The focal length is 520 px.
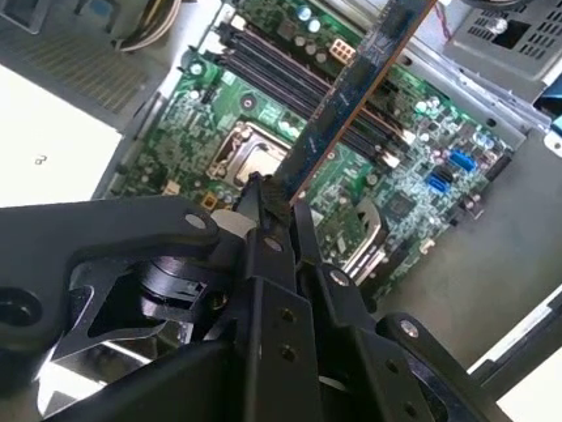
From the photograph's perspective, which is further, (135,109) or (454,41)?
(454,41)

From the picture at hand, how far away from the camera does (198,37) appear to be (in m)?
0.37

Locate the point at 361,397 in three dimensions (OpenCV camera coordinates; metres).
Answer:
(0.013, 0.031, 0.084)

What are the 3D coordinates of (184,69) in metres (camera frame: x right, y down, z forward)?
(-0.068, -0.100, 0.369)

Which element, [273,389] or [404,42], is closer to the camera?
[273,389]

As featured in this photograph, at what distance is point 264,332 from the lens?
0.274ft

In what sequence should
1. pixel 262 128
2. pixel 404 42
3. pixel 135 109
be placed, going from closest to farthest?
pixel 404 42, pixel 135 109, pixel 262 128

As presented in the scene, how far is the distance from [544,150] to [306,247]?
31.2cm

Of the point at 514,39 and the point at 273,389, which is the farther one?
the point at 514,39

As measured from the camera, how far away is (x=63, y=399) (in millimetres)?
291

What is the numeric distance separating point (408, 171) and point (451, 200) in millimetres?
45

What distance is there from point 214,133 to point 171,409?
33.4 cm

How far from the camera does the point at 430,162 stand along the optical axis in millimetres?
406

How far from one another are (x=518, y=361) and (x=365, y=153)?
17.8 cm

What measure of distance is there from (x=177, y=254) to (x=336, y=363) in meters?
0.04

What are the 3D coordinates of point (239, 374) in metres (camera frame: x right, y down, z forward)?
(-0.006, 0.024, 0.076)

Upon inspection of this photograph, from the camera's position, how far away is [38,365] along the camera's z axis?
65mm

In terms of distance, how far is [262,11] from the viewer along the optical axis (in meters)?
0.35

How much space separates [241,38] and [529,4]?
0.17m

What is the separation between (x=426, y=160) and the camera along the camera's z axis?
1.329 feet

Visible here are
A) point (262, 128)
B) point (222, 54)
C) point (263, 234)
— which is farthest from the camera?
point (262, 128)

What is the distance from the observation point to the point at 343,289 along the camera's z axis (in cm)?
12.0

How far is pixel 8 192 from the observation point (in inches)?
9.90
